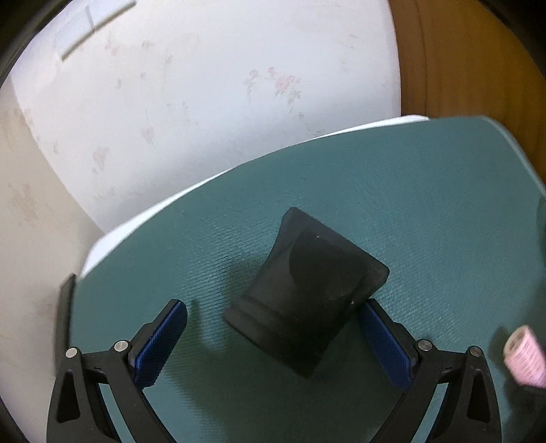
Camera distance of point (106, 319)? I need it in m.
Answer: Approx. 0.146 meters
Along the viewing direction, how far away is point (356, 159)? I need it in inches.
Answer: Approx. 5.8 inches
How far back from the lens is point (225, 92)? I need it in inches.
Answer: Approx. 11.6 inches
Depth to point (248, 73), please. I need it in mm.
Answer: Approx. 281 millimeters
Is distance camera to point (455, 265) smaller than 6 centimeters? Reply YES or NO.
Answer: NO
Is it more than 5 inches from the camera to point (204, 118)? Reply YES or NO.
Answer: YES
